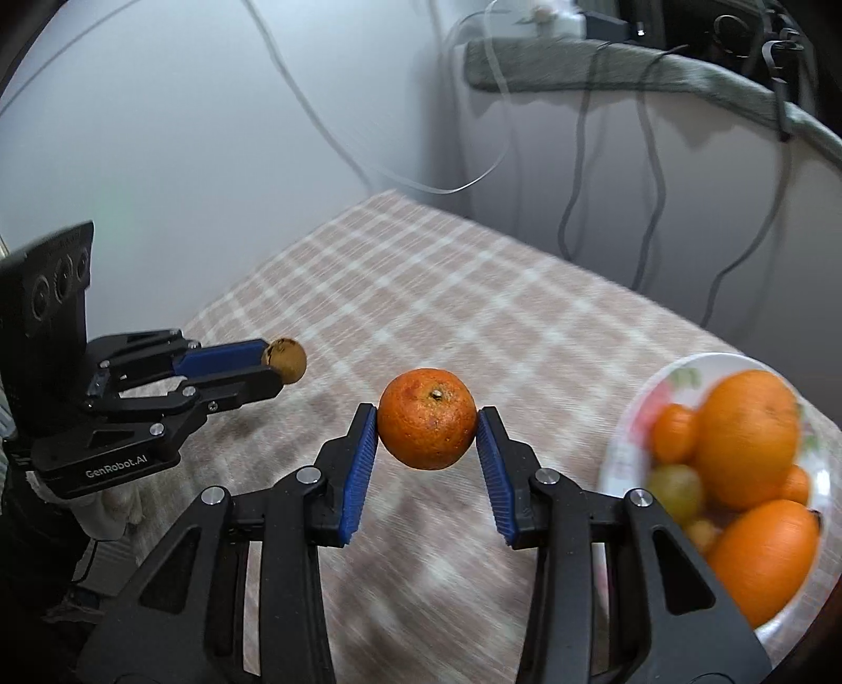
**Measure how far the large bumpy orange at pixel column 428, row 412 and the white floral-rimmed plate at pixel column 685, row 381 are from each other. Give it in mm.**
146 mm.

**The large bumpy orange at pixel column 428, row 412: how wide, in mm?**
36 mm.

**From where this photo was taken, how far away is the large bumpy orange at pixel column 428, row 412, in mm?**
106 mm.

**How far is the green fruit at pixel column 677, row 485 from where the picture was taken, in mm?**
95 mm.

